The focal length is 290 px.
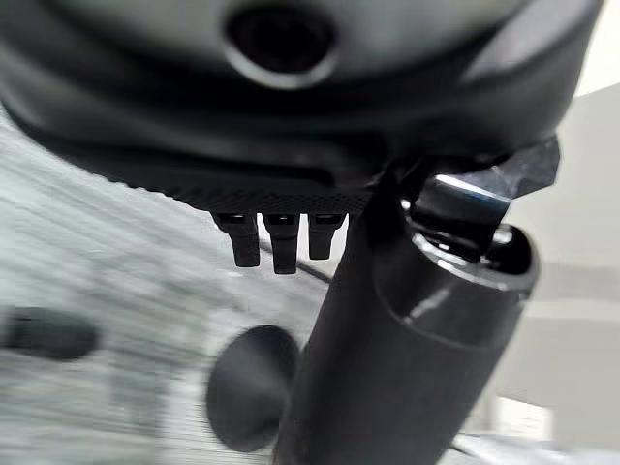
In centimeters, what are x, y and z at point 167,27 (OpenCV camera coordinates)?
(-2.3, -3.2, 4.3)

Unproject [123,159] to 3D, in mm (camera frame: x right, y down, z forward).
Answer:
(-44, -18, 64)

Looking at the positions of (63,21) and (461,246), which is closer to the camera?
(63,21)

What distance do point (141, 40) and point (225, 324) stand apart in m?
0.695

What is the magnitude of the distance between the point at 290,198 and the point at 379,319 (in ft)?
0.133

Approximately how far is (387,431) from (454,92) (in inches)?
2.70

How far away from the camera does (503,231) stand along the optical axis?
0.069m

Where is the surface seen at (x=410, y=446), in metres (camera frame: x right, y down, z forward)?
(0.019, 0.045, 0.065)

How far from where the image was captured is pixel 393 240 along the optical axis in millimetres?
61

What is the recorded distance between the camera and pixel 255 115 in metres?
0.057

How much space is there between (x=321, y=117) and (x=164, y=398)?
71.6 cm

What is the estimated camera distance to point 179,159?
0.065 meters

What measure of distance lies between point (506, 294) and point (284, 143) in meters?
0.052

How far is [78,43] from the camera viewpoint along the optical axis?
43 mm

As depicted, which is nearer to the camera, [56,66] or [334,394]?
[56,66]

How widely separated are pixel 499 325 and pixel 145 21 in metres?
0.078

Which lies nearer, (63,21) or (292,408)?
(63,21)

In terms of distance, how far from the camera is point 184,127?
0.190 feet

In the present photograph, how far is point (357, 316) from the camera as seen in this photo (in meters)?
0.065

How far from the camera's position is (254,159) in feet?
0.214

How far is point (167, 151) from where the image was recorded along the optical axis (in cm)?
6.3
